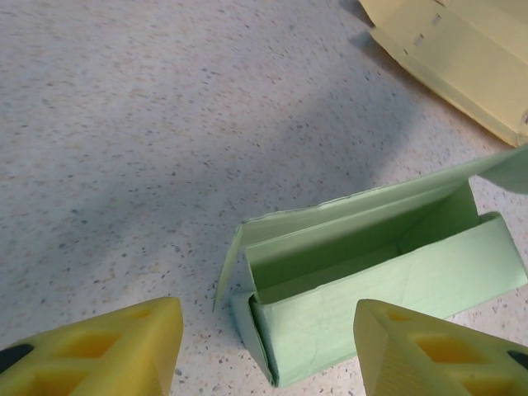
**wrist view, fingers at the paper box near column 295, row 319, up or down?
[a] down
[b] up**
a

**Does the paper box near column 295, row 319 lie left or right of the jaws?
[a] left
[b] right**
b

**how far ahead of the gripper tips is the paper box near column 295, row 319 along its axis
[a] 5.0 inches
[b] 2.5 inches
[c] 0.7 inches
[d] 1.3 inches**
d

